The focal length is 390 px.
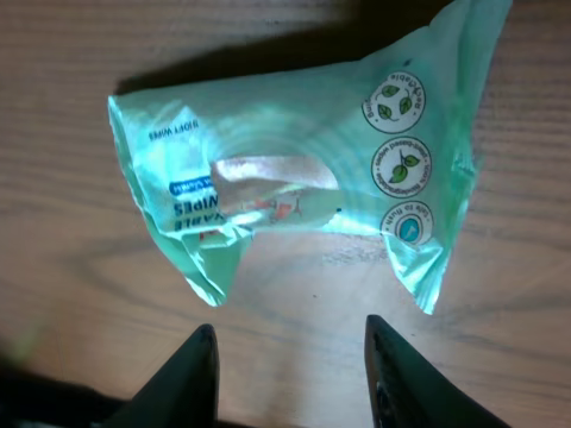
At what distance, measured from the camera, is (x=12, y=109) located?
158 mm

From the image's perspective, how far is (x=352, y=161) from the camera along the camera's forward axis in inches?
3.67

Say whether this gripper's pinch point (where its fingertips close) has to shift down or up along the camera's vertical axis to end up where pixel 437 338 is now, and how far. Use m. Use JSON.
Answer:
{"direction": "down", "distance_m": 0.026}

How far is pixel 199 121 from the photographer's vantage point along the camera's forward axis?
0.365ft

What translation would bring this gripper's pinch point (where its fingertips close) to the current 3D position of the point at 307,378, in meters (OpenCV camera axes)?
(0.015, 0.066, 0.141)

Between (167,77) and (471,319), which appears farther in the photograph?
(471,319)

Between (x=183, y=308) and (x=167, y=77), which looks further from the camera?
(x=183, y=308)

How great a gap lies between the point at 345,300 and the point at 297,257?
34 millimetres

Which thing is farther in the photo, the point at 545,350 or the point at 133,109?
the point at 545,350

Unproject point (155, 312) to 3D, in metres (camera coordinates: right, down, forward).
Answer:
(-0.077, 0.058, 0.227)

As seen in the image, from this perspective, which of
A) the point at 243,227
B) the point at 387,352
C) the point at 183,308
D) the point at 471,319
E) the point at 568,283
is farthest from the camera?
the point at 183,308

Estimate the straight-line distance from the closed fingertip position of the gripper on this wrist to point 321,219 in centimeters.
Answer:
3.6

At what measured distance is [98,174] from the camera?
0.557ft

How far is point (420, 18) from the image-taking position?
0.358 feet

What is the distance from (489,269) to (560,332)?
5.0 cm

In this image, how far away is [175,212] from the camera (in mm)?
126

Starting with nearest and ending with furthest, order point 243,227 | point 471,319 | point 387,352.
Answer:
point 387,352, point 243,227, point 471,319

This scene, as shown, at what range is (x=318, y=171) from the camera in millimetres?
98

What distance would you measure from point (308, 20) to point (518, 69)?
63mm

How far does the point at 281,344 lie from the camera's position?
0.22 m

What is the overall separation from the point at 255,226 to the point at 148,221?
4.4 centimetres

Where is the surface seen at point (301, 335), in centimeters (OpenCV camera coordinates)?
(0.9, 6.7, 21.1)

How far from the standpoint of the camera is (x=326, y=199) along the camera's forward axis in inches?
3.96

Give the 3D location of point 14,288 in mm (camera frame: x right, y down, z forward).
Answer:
(-174, 48, 244)

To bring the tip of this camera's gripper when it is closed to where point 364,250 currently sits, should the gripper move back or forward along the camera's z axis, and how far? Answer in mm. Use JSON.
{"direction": "forward", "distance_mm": 70}

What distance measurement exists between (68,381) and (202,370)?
0.31 meters

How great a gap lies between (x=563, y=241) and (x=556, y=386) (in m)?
0.10
